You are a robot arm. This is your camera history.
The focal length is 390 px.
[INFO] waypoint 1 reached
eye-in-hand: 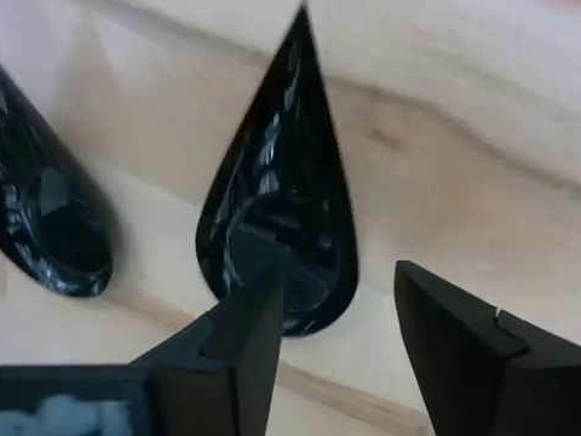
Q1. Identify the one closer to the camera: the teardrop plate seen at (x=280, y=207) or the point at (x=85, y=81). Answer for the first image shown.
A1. The teardrop plate seen at (x=280, y=207) is in front.

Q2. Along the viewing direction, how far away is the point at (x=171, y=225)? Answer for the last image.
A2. That's 13.8 centimetres.

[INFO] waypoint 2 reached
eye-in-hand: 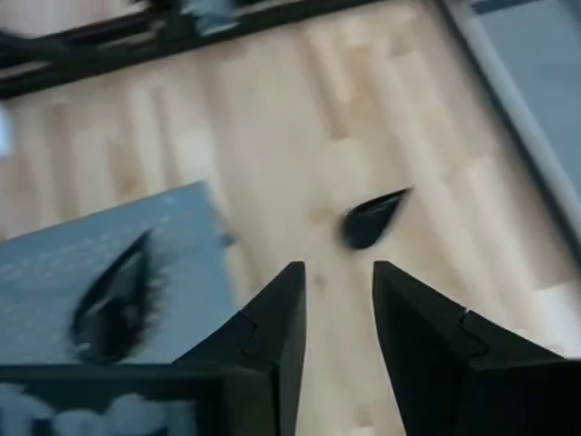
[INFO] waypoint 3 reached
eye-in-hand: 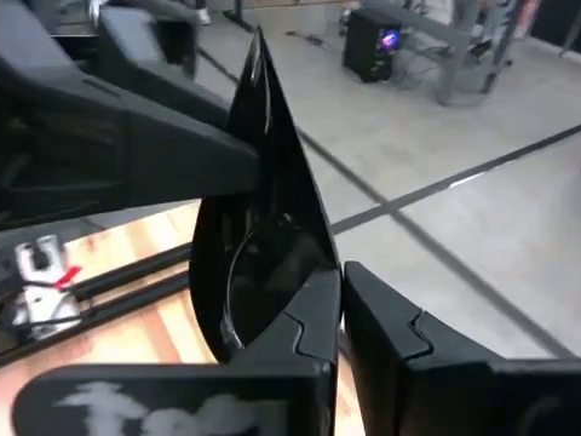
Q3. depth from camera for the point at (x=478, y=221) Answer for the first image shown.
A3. The point at (x=478, y=221) sits about 11.1 centimetres away.

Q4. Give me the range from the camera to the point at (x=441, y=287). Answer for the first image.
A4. Approximately 8.7 centimetres.

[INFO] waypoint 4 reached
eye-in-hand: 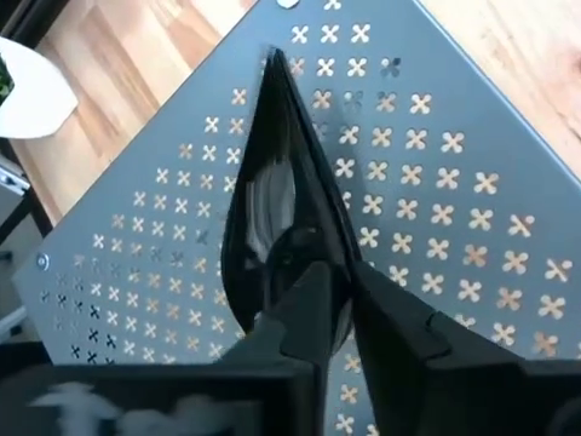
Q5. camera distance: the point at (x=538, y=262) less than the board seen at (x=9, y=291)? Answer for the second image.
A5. No.

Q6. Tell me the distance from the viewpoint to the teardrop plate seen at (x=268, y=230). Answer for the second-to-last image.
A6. The teardrop plate seen at (x=268, y=230) sits about 12.2 centimetres away.

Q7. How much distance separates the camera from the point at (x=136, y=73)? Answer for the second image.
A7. Estimated at 55.6 centimetres.

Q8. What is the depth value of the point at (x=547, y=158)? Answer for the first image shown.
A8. About 10.1 centimetres from the camera.

